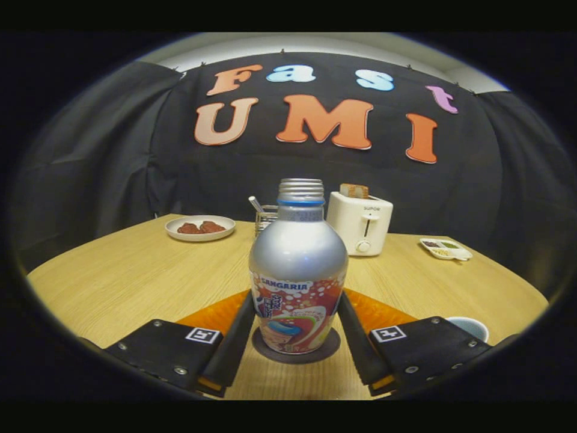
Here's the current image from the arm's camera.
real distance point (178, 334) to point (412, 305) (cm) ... 29.6
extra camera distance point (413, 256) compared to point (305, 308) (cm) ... 31.1
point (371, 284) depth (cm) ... 29.3
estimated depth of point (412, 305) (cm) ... 22.1
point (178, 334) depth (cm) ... 6.4
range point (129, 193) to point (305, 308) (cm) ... 95.7
